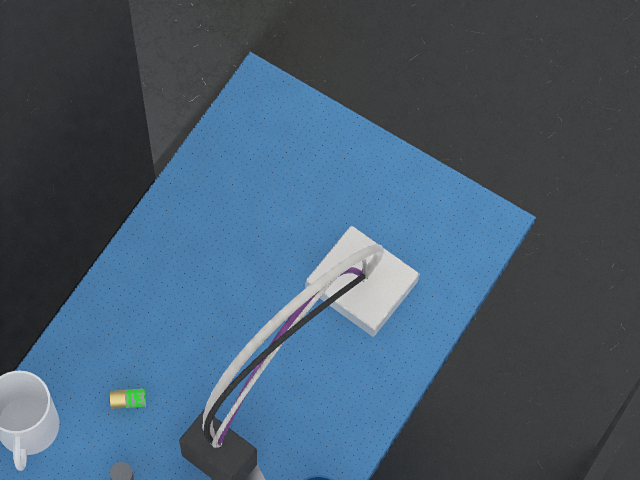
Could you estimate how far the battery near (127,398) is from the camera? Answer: 254 centimetres
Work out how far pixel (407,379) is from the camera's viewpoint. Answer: 259 centimetres
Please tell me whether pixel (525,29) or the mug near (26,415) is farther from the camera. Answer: pixel (525,29)
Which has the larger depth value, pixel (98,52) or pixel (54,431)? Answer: pixel (98,52)
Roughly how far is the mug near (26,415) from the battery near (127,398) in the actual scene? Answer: 15 centimetres
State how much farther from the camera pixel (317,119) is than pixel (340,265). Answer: 36 centimetres
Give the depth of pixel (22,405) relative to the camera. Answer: 255 centimetres
